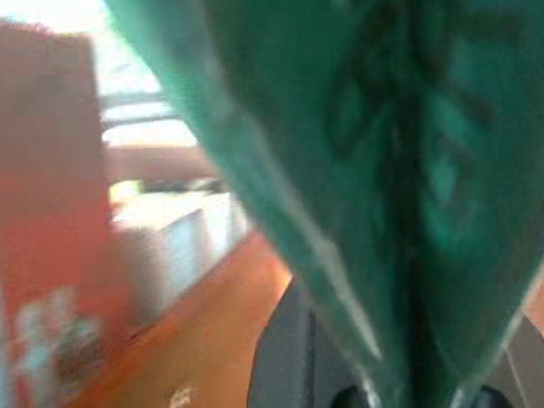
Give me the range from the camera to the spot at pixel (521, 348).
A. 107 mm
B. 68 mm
B
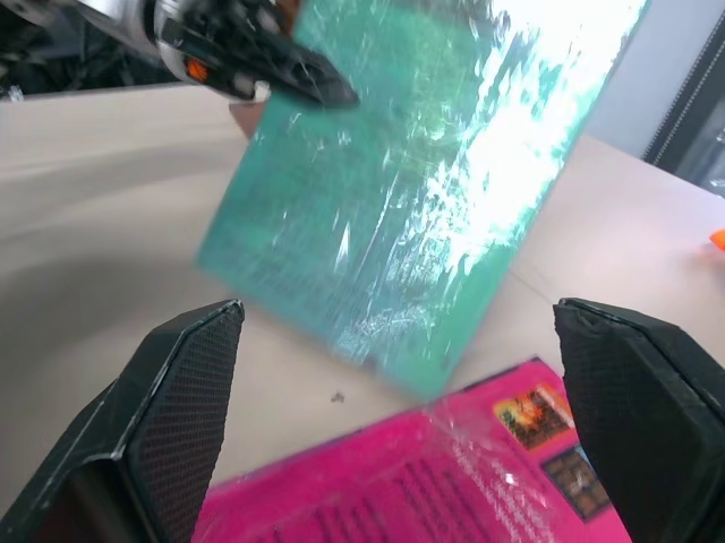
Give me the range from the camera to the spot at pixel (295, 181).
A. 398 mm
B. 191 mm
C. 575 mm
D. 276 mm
D
